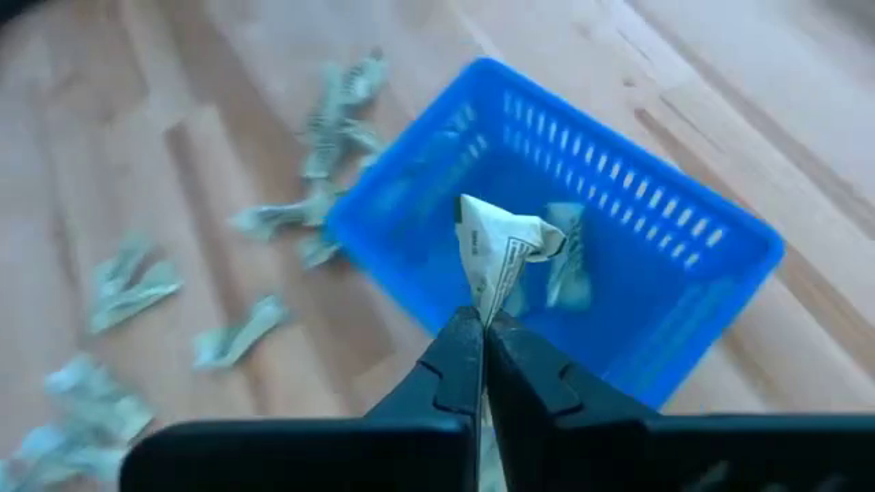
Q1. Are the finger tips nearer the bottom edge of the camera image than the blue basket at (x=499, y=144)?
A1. Yes

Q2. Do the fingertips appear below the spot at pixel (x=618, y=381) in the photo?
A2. No

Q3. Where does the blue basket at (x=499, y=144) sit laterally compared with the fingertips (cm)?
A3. Right by 1.9 cm

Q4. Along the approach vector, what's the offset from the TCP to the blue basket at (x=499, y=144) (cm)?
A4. Approximately 15.1 cm

